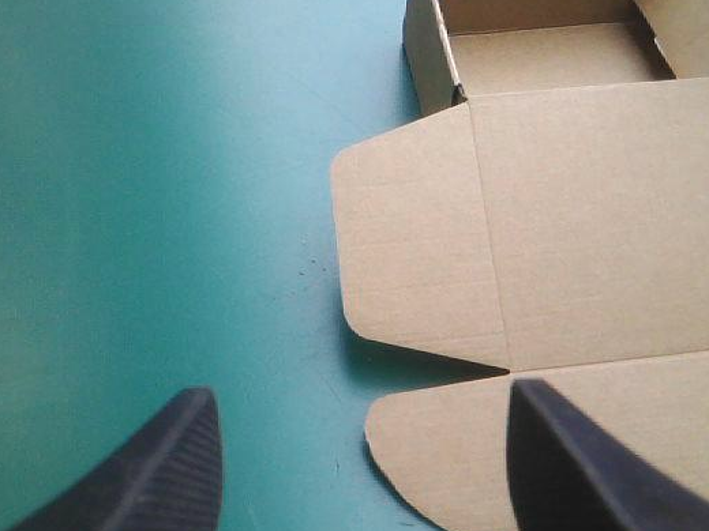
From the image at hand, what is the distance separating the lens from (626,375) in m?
0.380

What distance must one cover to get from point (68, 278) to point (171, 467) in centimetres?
41.8

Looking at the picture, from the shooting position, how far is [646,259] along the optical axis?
1.284ft

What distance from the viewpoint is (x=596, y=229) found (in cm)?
39.3

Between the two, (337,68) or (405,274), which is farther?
(337,68)

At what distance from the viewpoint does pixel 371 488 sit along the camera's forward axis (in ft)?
1.273

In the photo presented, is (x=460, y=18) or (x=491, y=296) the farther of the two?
(x=460, y=18)

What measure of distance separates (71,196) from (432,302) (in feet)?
0.985

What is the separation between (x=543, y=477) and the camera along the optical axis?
0.329 ft

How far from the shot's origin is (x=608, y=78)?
1.902 ft

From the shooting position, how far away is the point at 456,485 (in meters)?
0.379

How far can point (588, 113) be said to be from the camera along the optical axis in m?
0.408

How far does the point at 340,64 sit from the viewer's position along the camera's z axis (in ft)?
1.967

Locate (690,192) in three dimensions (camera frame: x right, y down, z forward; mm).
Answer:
(199, -43, 401)

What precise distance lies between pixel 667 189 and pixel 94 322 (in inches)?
14.61

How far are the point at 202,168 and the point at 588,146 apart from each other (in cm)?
29.0

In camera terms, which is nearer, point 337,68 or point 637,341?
point 637,341

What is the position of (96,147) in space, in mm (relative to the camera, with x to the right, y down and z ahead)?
(-208, -95, 545)

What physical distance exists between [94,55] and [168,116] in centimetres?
11.2

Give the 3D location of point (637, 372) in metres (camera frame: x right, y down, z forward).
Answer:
(0.158, 0.060, 0.380)

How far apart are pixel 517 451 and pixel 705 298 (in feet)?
1.073
